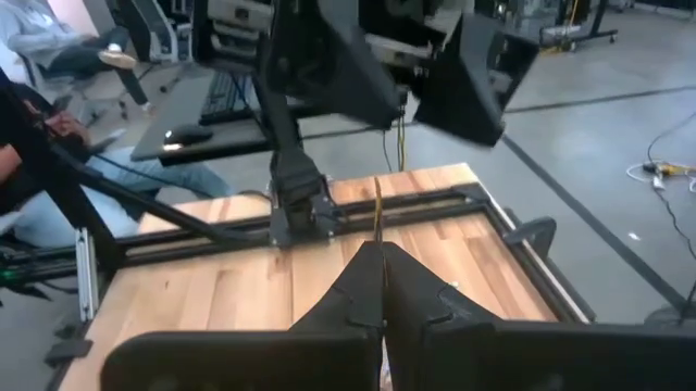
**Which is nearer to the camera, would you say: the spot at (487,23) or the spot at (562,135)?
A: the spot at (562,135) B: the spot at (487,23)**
B

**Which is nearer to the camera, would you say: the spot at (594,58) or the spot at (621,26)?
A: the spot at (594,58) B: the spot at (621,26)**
A

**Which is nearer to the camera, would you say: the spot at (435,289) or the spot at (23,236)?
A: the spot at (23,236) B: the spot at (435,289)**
B

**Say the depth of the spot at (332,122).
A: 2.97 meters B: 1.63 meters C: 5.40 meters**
A

